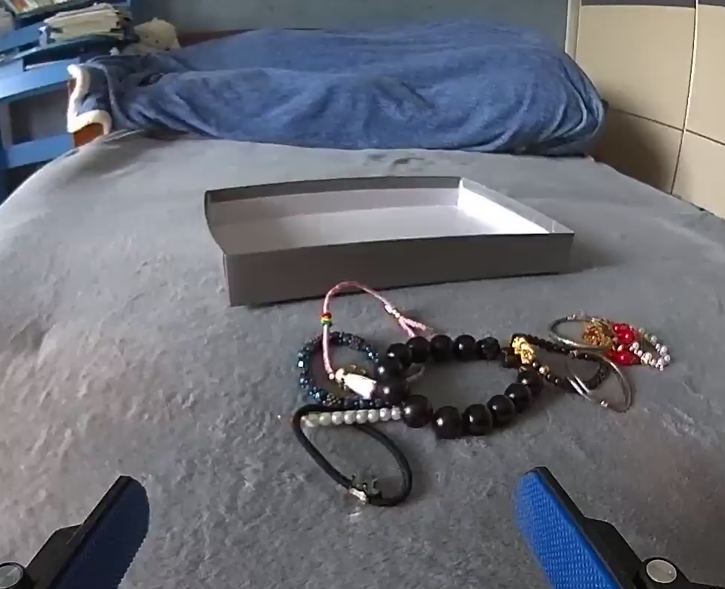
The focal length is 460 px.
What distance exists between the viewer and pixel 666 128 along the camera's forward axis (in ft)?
4.485

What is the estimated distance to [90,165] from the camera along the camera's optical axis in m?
0.651

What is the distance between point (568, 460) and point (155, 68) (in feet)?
4.526

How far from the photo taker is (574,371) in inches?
9.63

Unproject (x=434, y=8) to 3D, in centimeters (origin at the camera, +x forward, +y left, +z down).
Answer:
(168.7, -32.6, -125.4)

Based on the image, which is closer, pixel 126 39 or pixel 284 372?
pixel 284 372

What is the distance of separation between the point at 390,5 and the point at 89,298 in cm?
186.8

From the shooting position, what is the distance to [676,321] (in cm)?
31.7

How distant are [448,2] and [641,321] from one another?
190.3 centimetres

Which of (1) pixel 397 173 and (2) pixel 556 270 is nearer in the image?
(2) pixel 556 270

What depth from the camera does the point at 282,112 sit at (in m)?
1.024

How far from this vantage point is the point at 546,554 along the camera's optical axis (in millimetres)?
86

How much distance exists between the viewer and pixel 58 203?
496 millimetres

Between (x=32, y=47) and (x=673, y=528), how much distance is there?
6.651ft

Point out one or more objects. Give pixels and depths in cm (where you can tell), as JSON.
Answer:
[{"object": "dark blue beaded bracelet", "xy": [315, 366]}, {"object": "thin metal bangle", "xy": [603, 380]}, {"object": "large black bead bracelet", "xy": [463, 384]}, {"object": "grey bed cover", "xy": [38, 454], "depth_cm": 15.5}, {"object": "black cord bracelet", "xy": [355, 454]}, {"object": "pink cord bracelet", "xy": [370, 321]}]

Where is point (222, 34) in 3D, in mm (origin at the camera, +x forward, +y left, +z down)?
(1557, 531, -1064)

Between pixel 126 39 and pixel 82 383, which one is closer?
pixel 82 383

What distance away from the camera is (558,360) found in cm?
25.5
